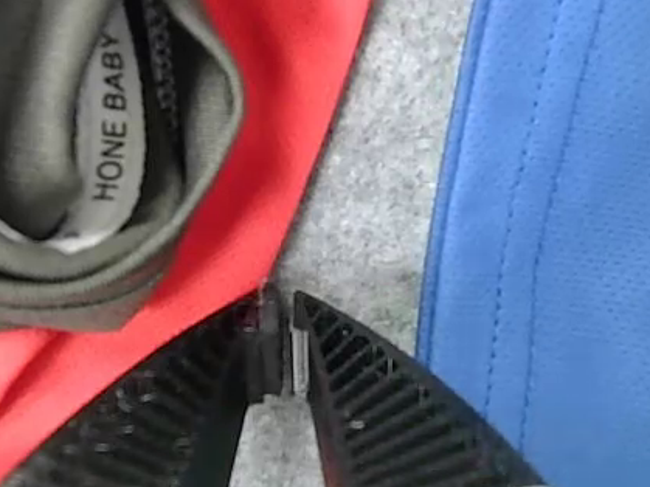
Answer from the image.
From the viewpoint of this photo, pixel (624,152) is 119 mm away.
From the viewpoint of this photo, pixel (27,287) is 82 mm away.
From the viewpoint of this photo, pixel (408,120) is 120 mm away.
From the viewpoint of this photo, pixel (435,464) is 86 mm away.
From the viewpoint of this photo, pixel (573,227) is 121 mm away.
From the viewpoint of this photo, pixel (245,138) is 117 mm away.
